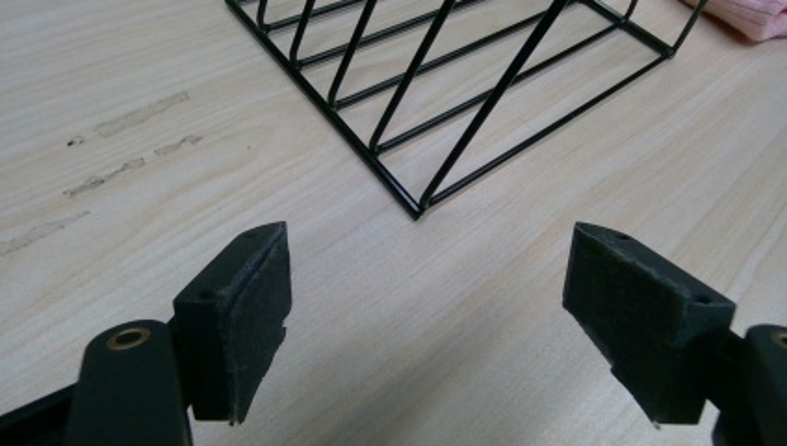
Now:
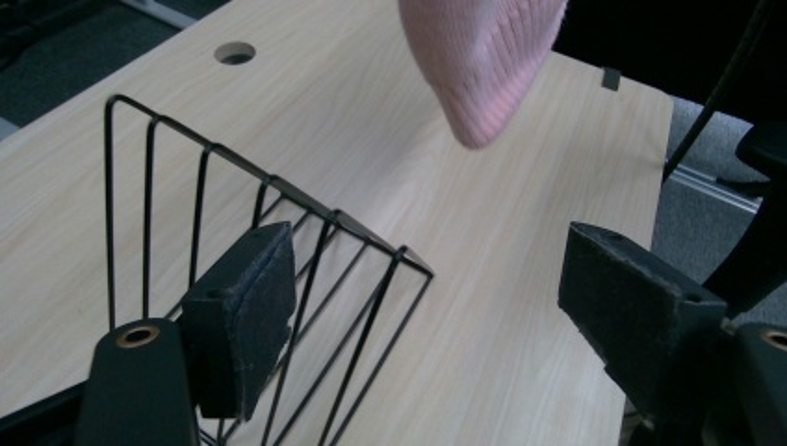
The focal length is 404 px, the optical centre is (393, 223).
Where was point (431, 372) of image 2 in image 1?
[649, 154]
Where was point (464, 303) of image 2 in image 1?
[713, 102]
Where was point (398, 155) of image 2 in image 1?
out of view
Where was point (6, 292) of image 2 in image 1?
out of view
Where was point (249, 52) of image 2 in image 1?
out of view
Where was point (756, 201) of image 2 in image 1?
out of view
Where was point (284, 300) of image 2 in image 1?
on the gripper
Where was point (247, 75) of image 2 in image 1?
out of view
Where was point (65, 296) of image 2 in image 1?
out of view
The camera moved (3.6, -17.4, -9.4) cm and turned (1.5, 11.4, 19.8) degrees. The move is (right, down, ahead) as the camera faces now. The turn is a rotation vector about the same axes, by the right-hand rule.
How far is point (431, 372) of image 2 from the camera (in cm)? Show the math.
Match in image 1: (649, 154)
Lens distortion: small
Without the rotation = (649, 154) rotated by (-1.5, -11.4, -19.8) degrees = (516, 109)
Parallax in y = 109 - 372 = -263 px
Pixels from centre = 109 - 223 = -114 px
Depth = (focal length * move down - pixels from centre * move ahead) / parallax = (404 * (-17.4) - (-114) * (-9.4)) / (-263) = (-7029.6 - 1071.6) / (-263) = -8101.2 / (-263) = 30.8 cm
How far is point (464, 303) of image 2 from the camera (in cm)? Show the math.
Match in image 1: (713, 102)
Lens distortion: small
Without the rotation = (713, 102) rotated by (-1.5, -11.4, -19.8) degrees = (549, 50)
Parallax in y = 50 - 303 = -253 px
Pixels from centre = 50 - 223 = -173 px
Depth = (focal length * move down - pixels from centre * move ahead) / parallax = (404 * (-17.4) - (-173) * (-9.4)) / (-253) = (-7029.6 - 1626.2) / (-253) = -8655.8 / (-253) = 34.2 cm
